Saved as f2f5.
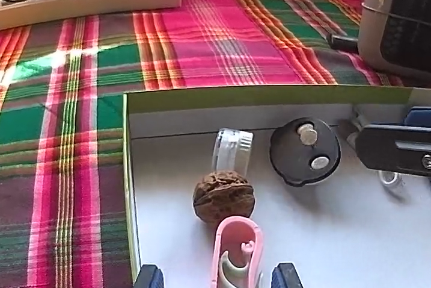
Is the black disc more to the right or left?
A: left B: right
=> B
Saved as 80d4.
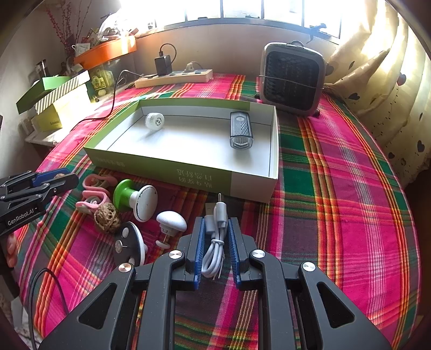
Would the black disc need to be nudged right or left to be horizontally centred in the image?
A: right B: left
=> A
